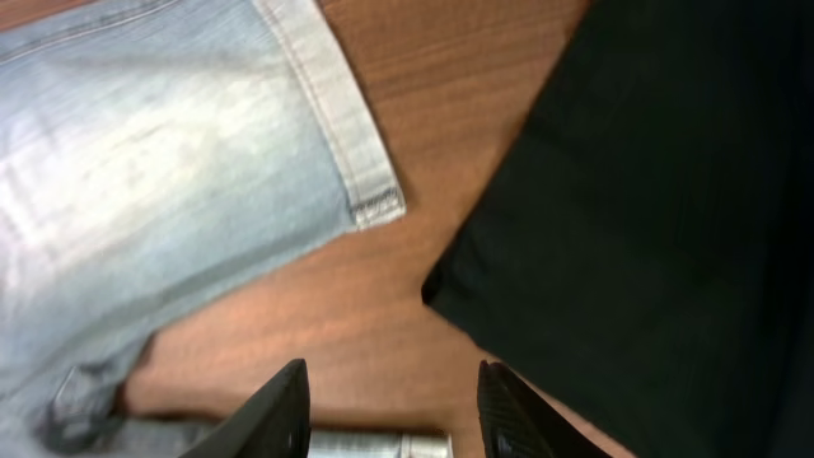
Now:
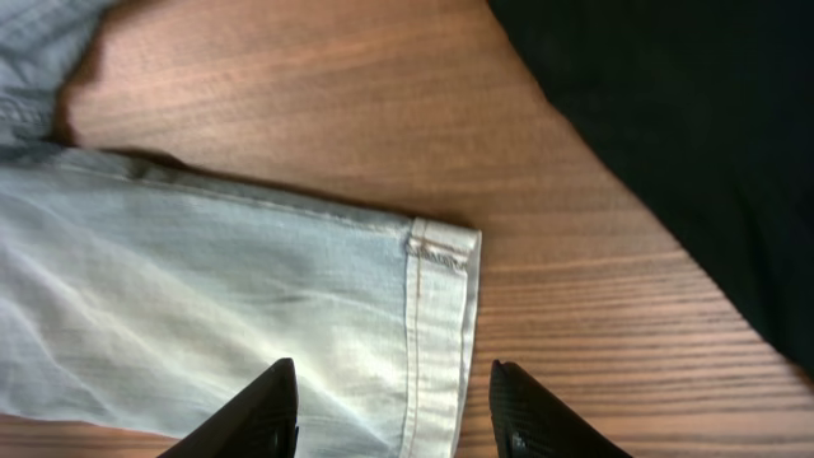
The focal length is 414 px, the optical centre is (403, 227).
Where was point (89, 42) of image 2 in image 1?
[146, 341]
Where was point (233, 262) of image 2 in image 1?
out of view
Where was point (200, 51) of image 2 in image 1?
[231, 339]
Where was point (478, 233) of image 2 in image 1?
[449, 442]
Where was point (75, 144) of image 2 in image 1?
[130, 413]
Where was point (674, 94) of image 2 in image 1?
[557, 332]
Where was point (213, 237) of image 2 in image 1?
out of view
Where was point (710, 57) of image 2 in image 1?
[572, 309]
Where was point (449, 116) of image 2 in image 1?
[414, 361]
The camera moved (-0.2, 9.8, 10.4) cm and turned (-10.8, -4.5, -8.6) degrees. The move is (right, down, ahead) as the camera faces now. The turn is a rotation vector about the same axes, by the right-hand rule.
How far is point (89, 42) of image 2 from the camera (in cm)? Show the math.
In image 1: (146, 341)
Lens distortion: small
Corrected for the turn = (146, 341) rotated by (10.8, 4.5, 8.6) degrees = (187, 223)
Shift in y = 223 - 42 = 181 px
Pixels from centre = 223 - 227 = -4 px
Depth = (focal length * move down - pixels from centre * move ahead) / shift = (414 * 9.8 - (-4) * 10.4) / 181 = (4057.2 - (-41.6)) / 181 = 4098.8 / 181 = 22.6 cm
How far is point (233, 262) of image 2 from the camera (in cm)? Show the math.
In image 1: out of view, so can't triangulate
Depth ~ 24.9 cm
